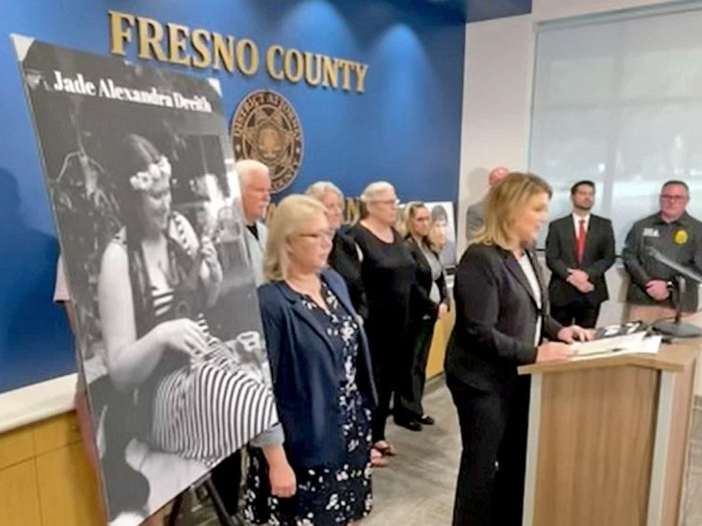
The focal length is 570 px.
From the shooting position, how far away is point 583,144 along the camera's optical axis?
4.62 meters

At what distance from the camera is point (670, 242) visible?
384 centimetres

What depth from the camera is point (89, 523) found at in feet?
7.51

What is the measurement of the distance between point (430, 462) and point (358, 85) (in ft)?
8.74

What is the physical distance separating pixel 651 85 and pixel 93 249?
4.35 metres

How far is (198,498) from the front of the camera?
9.39 feet

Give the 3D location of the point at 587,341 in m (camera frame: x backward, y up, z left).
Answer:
(-2.03, -0.29, -0.87)

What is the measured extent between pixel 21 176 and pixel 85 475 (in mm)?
1247

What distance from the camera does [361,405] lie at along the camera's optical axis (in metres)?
1.86

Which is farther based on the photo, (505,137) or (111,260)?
(505,137)

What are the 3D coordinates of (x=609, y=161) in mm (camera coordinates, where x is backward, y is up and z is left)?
(-4483, 824, -2111)

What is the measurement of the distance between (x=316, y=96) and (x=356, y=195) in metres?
0.78

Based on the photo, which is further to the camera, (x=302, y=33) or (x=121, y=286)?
(x=302, y=33)

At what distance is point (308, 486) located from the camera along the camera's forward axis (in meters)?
1.71

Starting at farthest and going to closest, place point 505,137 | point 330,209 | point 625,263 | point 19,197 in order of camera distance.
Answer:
point 505,137
point 625,263
point 330,209
point 19,197

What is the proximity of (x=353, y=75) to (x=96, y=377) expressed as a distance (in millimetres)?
3431

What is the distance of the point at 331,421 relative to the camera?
1704 mm

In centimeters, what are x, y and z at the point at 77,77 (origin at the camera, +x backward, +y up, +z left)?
(-120, 38, 56)

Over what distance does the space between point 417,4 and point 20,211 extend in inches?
135

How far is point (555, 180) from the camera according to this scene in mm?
4823

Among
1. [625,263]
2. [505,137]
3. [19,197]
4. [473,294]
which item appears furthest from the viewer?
[505,137]

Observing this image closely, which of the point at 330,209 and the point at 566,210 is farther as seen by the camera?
the point at 566,210

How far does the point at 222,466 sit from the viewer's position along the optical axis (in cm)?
256
